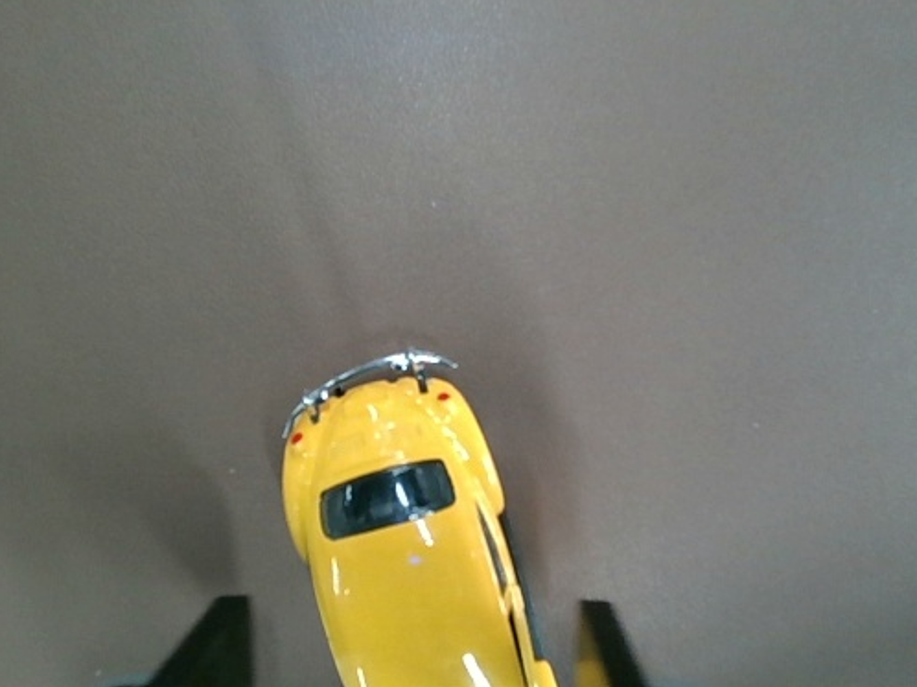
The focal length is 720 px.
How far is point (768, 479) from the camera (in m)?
0.175
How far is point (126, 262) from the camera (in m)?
0.159
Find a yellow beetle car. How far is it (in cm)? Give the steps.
Pixel: (391, 477)
Edge pixels: (323, 622), (514, 568)
Span in pixels = sqrt((514 - 323)^2 + (622 - 568)^2) = 198 px
Real span ≈ 4.0 cm
Distance = focal length * real span / span in pixels = 720 * 4.0 / 198 = 14.5 cm
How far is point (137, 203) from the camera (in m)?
0.158
